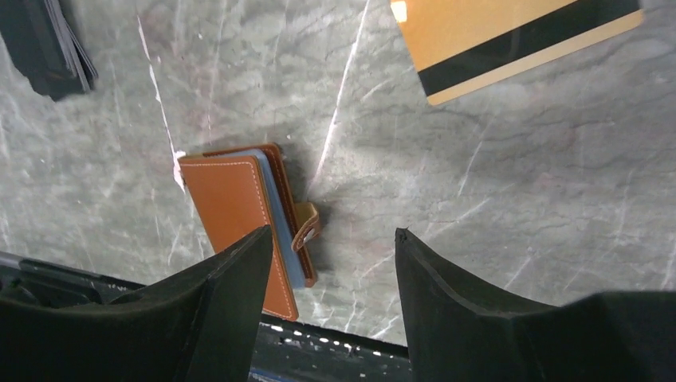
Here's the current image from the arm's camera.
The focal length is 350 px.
Operator: In the camera image, with column numbers increasing rightward, does the gold credit card at [477, 40] have a smaller or larger column number than the gripper?
Robot: Larger
Operator: Is less or more of the gold credit card at [477, 40] found on the photo's left half than on its right half?
Robot: Less
